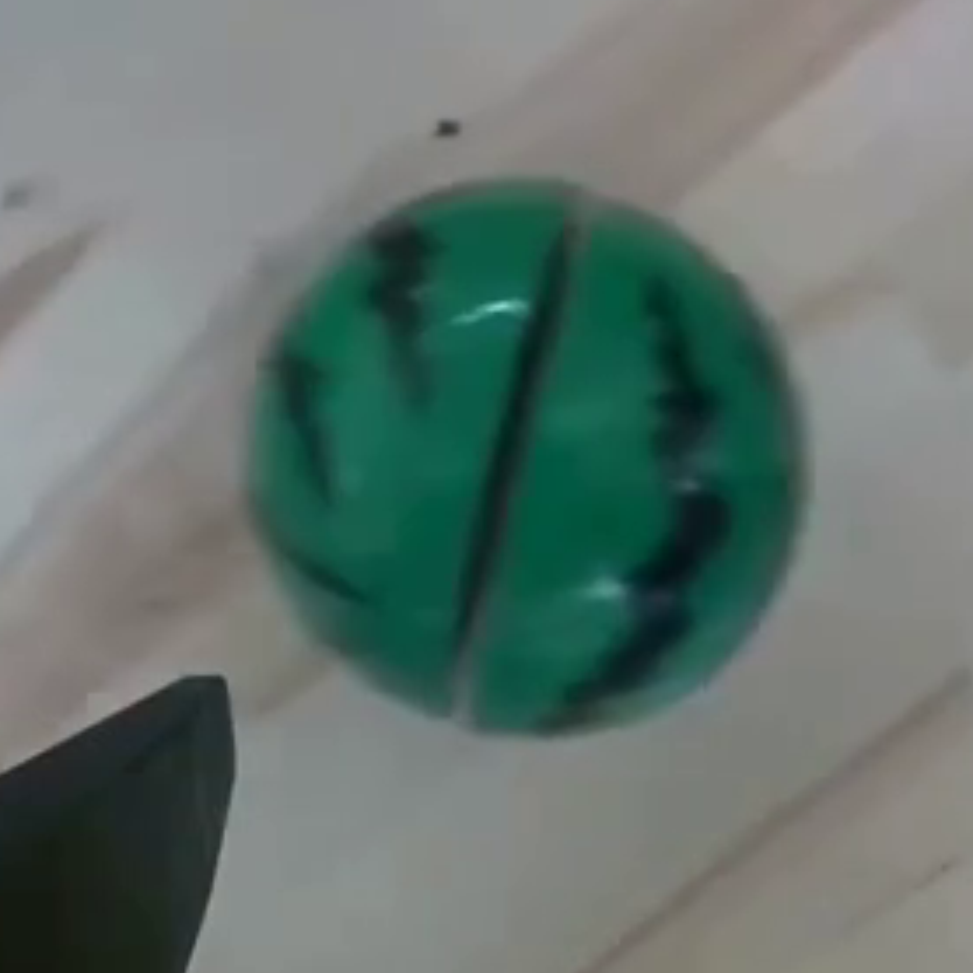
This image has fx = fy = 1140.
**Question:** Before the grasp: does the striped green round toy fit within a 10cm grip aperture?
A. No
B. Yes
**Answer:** B

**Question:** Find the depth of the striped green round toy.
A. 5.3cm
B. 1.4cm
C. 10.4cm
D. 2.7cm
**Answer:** C

